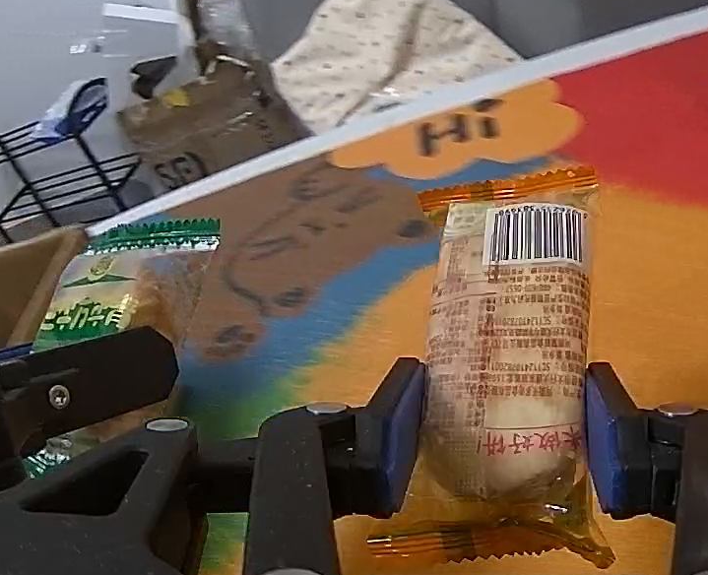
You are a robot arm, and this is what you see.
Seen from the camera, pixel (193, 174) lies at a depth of 1.886 metres.
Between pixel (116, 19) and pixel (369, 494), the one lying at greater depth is pixel (116, 19).
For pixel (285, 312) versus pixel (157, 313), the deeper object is pixel (285, 312).
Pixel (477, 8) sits 0.959 metres from the camera.
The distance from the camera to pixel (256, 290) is 0.409 metres.
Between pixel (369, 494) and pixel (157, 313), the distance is 0.098 metres.
